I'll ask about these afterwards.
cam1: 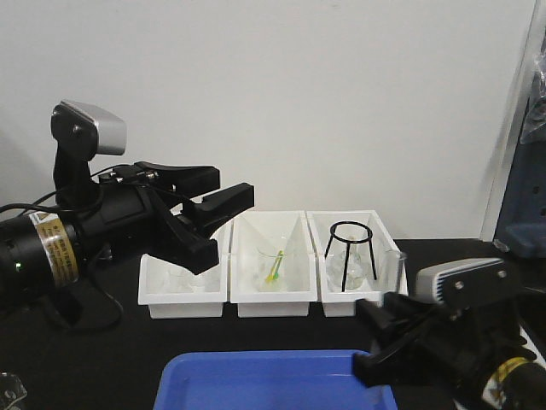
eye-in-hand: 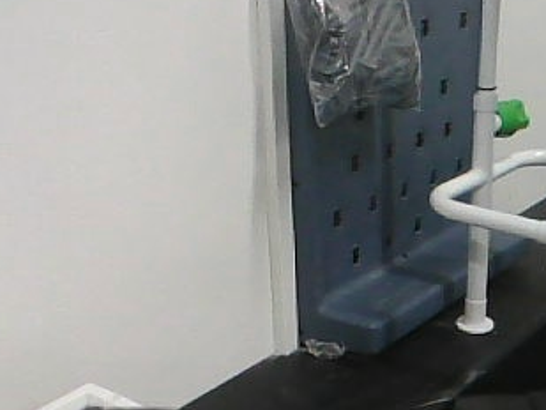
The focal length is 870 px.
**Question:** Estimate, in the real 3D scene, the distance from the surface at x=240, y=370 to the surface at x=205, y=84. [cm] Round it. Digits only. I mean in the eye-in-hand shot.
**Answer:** 31

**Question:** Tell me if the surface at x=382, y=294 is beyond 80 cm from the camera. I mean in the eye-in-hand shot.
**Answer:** yes

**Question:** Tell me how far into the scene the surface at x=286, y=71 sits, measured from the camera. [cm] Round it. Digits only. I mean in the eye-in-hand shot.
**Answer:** 88

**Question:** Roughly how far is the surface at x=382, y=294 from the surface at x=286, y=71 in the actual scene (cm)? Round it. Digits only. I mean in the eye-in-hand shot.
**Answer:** 29

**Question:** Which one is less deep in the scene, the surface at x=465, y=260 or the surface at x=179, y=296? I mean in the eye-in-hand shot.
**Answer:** surface at x=179, y=296

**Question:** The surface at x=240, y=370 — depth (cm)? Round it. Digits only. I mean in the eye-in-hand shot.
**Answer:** 94

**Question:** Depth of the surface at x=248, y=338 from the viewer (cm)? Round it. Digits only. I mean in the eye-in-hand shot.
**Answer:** 94

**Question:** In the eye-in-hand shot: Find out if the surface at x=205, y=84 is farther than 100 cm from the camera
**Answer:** no

